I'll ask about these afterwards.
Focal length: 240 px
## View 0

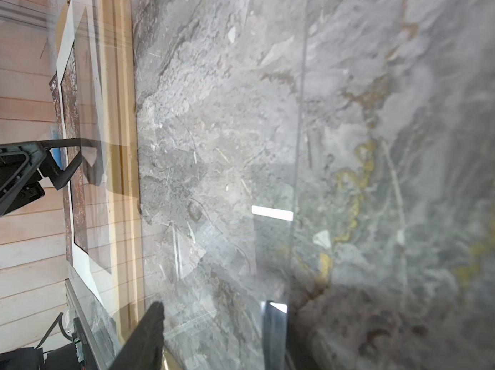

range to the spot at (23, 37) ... 57.3 cm.
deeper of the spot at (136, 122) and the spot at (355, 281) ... The spot at (136, 122).
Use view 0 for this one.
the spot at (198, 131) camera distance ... 12.5 cm.
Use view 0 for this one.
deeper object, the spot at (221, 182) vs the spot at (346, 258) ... The spot at (221, 182).
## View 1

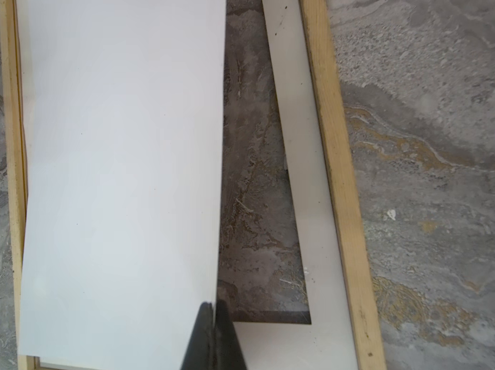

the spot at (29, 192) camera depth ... 21.7 cm.
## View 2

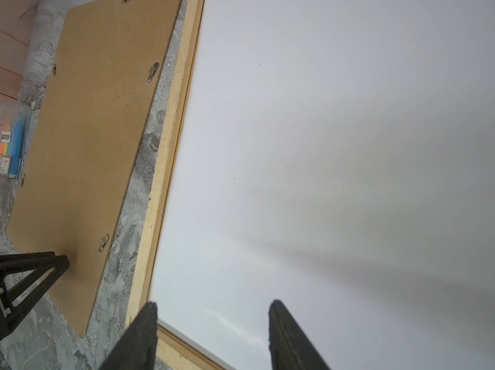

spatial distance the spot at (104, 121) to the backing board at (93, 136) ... 2.7 cm.
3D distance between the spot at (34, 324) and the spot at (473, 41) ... 52.2 cm.
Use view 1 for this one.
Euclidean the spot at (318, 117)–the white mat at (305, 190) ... 5.1 cm.
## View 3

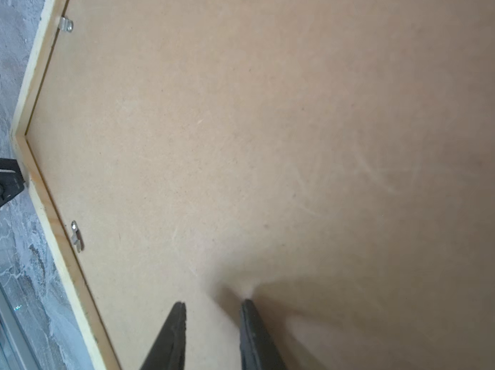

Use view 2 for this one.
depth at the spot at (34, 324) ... 30.4 cm.
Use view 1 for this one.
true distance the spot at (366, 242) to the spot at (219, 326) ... 13.7 cm.
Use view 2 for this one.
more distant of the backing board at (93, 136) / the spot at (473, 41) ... The backing board at (93, 136).
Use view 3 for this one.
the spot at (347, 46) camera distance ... 7.8 cm.
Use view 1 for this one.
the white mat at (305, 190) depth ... 18.8 cm.
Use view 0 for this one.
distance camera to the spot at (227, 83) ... 10.7 cm.
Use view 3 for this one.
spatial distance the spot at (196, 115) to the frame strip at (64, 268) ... 15.9 cm.
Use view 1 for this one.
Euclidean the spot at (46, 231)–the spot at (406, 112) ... 31.2 cm.
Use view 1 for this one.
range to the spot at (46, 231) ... 20.6 cm.
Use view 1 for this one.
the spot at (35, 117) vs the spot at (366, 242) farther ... The spot at (35, 117).
